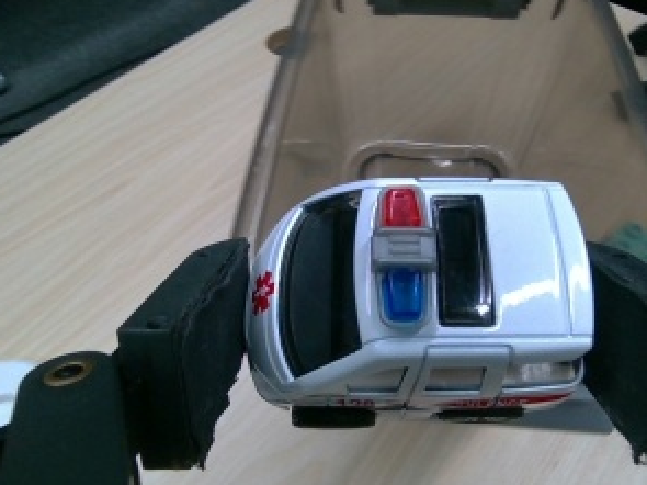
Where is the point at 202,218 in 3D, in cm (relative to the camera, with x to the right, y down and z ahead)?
(-8.5, -1.7, 35.0)

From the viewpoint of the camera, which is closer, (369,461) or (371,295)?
(371,295)

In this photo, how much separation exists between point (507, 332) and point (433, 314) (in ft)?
0.040

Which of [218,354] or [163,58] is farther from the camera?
[163,58]

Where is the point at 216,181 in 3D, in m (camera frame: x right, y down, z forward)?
(-0.080, -0.046, 0.368)

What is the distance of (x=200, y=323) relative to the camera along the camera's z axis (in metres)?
0.075

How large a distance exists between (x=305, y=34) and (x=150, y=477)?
244 millimetres

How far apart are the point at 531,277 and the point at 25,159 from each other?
1.402 ft

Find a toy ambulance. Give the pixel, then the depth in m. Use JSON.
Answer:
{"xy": [426, 292], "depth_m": 0.074}

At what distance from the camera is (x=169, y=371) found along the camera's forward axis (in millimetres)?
69

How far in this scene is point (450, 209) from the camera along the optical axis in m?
0.084

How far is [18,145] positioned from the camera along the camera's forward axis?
16.11 inches

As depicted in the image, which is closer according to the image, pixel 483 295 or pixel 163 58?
pixel 483 295

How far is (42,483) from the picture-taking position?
5.1 cm

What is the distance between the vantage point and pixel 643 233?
168 mm

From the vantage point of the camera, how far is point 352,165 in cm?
36.4

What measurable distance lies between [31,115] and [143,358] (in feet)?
5.307

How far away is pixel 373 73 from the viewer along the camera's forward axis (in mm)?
332
